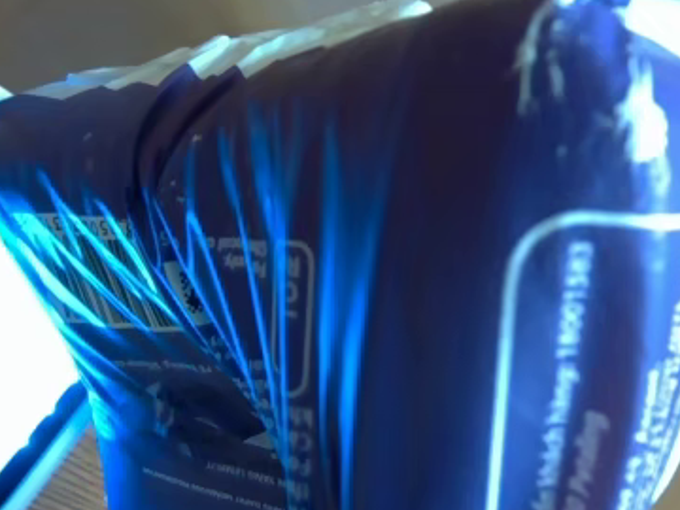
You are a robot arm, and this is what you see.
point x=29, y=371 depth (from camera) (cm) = 15.9
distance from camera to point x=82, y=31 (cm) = 21.9
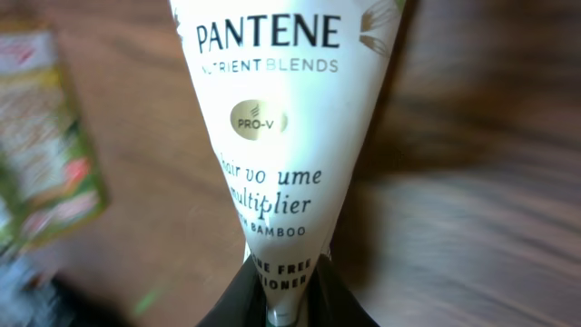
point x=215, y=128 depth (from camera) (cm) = 7.4
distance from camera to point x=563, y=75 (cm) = 7.0
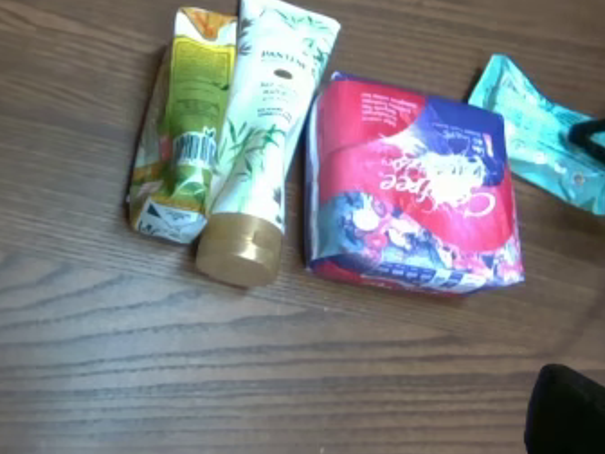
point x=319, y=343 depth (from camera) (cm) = 37.7
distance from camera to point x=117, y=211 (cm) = 34.3
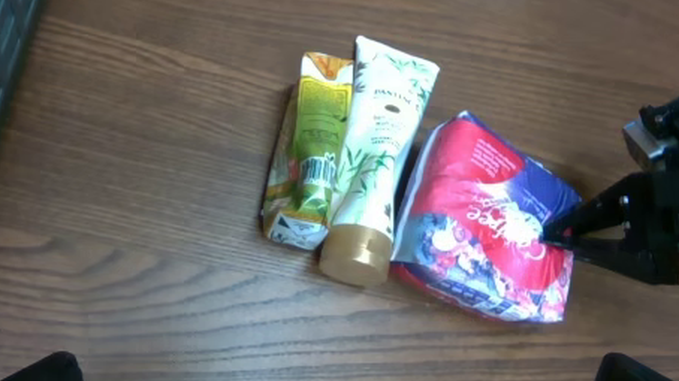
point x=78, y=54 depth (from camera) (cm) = 35.7
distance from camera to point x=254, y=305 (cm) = 33.3
